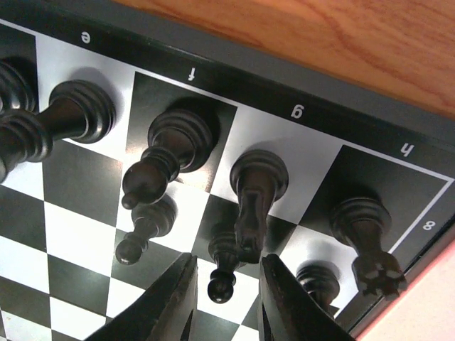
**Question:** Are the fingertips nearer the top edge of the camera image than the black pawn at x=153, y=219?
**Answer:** no

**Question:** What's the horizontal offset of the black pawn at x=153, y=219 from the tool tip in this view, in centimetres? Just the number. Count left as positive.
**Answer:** 2.6

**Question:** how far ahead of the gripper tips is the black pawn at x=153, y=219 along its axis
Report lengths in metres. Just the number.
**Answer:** 0.007

